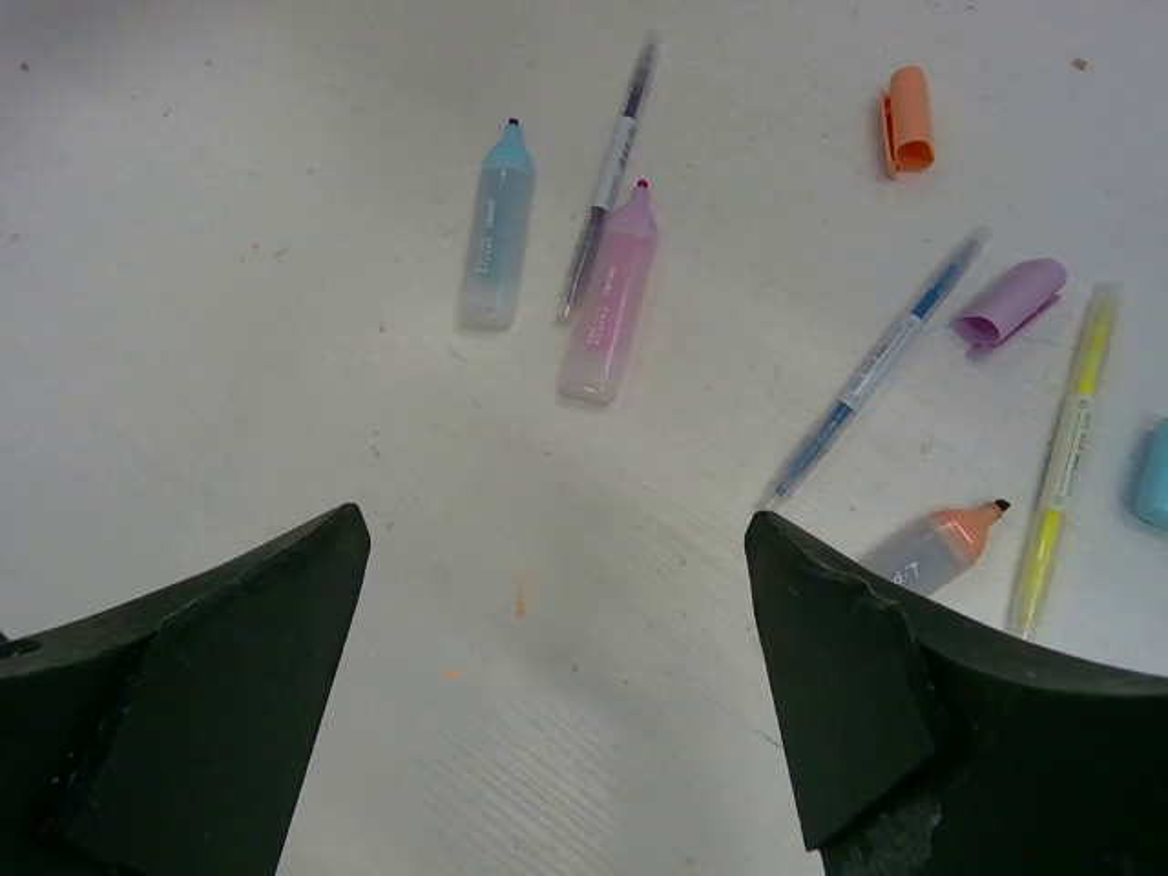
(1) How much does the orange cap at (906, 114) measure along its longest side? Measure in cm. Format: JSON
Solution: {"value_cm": 4.3}
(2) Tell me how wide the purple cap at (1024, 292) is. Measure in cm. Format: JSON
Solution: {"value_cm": 1.9}
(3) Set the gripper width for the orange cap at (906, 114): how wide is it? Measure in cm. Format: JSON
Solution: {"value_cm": 1.9}
